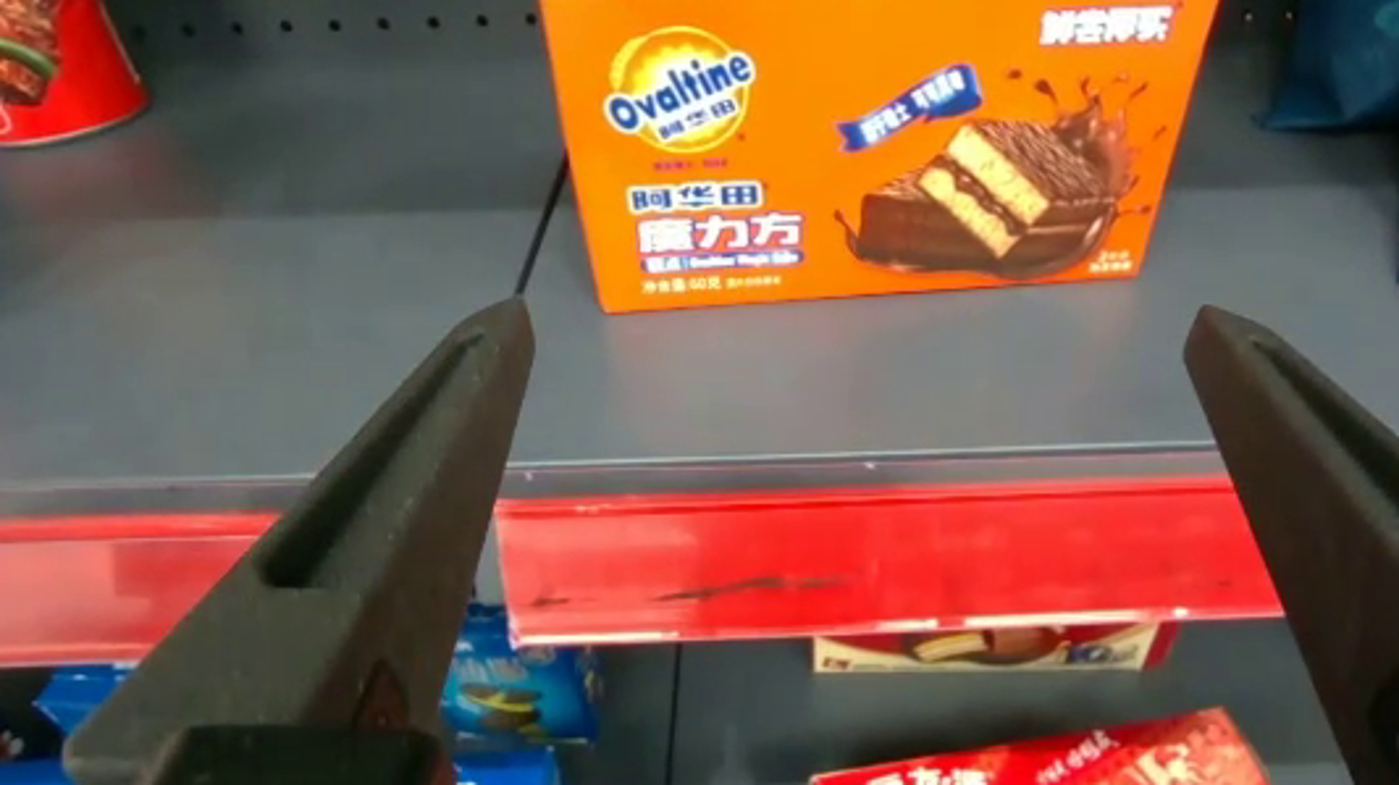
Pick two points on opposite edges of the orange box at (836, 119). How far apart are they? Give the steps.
Real size ≈ 17.5 cm
Edges: (562, 129), (1186, 107)
Apparent size = √((1186 - 562)² + (129 - 107)²) = 624 px
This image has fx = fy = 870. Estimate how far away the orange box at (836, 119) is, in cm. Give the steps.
Distance = focal length × real size / apparent size = 870 × 17.5 / 624 = 24.4 cm
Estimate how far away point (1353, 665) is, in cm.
8.5
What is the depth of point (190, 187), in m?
0.34
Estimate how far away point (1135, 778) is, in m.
0.46
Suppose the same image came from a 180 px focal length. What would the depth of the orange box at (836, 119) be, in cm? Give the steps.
Distance = focal length × real size / apparent size = 180 × 17.5 / 624 = 5.0 cm
